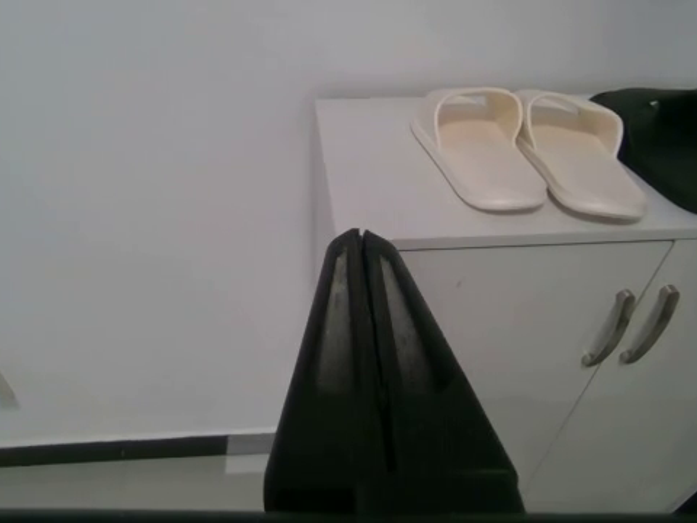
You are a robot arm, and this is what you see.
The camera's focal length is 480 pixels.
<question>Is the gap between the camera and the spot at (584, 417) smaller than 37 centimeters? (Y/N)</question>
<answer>N</answer>
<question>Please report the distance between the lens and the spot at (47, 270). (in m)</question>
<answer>0.591 meters</answer>
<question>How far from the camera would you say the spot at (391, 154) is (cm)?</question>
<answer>39.8 centimeters</answer>
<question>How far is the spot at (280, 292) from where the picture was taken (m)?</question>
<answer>0.661 meters</answer>
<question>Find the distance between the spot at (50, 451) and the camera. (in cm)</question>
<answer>80.1 centimeters</answer>
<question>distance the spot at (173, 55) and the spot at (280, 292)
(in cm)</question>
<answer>32.7 centimeters</answer>
